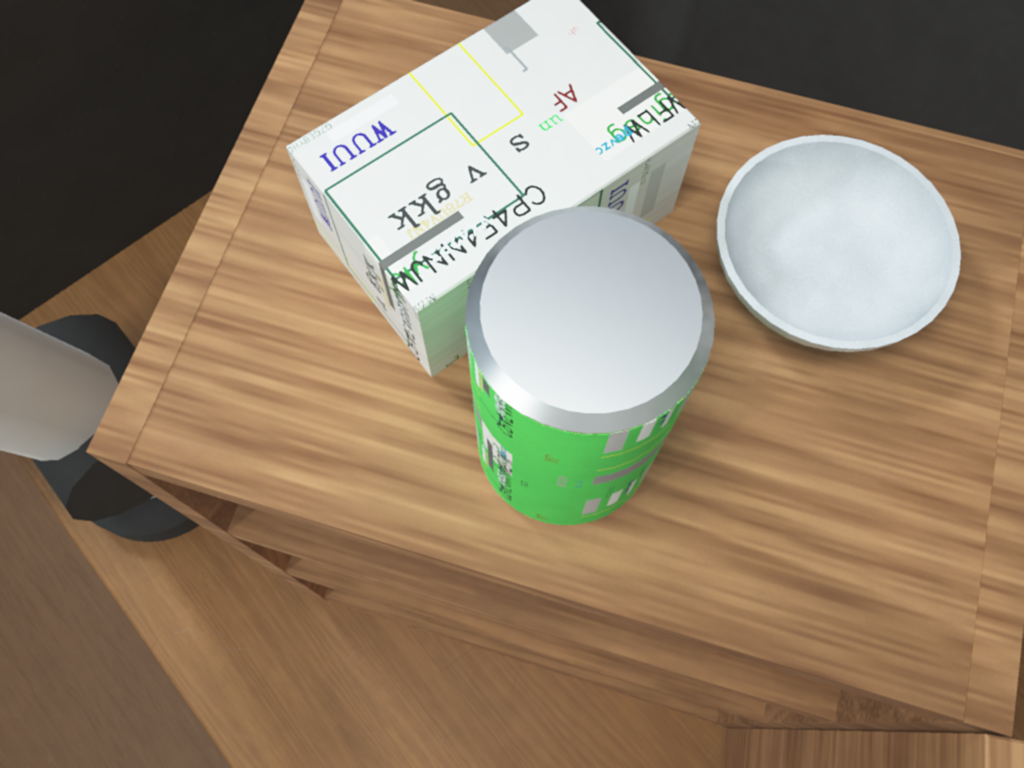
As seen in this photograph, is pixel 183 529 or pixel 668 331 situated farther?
pixel 183 529

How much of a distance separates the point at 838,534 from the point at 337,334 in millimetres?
208

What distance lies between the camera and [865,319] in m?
0.364

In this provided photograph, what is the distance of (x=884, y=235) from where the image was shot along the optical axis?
1.238 ft

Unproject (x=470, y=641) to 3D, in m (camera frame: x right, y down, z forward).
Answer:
(-0.032, 0.201, 0.711)

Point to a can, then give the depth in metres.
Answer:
(582,357), 0.233 metres

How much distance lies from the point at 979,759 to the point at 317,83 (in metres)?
0.377

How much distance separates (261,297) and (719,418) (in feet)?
0.626

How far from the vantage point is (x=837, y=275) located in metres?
0.373

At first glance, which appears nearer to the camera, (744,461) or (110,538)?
(744,461)

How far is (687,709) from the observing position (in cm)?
69.5

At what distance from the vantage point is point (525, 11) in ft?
1.136

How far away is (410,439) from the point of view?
35.2 cm

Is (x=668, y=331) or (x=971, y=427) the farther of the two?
(x=971, y=427)

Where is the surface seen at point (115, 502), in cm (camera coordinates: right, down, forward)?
(-28.3, 8.5, 65.0)

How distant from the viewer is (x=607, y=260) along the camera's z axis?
0.242 metres

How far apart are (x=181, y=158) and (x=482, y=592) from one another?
0.787 meters

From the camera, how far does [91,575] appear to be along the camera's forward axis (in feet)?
5.503

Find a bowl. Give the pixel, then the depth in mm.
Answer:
(837, 243), 378 mm
